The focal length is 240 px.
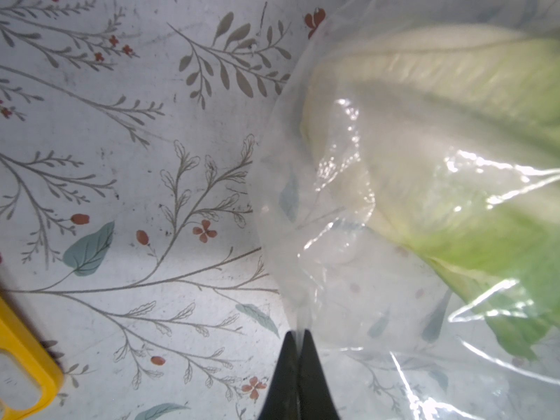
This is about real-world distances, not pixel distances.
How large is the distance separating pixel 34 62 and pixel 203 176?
89 millimetres

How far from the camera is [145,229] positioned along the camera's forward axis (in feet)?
0.446

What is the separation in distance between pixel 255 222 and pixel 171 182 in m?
0.050

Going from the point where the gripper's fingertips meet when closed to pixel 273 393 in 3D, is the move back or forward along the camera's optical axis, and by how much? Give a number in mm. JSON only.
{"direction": "back", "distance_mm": 30}

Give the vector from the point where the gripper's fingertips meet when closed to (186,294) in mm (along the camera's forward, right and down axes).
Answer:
(48, -62, -4)

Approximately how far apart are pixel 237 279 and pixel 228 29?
0.129 m

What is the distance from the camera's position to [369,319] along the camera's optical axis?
0.151m

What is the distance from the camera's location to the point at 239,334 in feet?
0.493

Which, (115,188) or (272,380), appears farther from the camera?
(115,188)

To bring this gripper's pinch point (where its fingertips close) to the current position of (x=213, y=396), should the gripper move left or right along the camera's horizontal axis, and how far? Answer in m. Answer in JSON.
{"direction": "left", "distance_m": 0.049}

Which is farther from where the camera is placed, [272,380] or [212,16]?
[212,16]

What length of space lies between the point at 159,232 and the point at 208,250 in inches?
1.10

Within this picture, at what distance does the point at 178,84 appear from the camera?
0.415 ft

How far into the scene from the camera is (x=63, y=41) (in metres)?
0.119

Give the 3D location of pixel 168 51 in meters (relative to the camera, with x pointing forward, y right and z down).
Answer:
(0.124, -0.056, -0.075)

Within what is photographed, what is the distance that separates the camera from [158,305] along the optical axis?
0.143 m

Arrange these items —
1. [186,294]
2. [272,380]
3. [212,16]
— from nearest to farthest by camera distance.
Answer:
1. [272,380]
2. [212,16]
3. [186,294]

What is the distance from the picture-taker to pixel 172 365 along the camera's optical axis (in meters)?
0.149

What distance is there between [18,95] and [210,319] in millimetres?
142

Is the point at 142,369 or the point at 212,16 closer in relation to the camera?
the point at 212,16

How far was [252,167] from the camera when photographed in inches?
5.35

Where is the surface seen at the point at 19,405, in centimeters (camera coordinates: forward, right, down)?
(13.9, -14.2, 10.0)

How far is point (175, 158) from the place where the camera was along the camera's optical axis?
13.2cm

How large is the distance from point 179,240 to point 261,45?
0.361 feet

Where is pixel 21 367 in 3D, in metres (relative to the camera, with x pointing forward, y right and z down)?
(0.133, -0.135, 0.077)

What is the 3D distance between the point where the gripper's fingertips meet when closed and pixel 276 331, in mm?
63

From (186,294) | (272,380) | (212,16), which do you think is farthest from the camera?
(186,294)
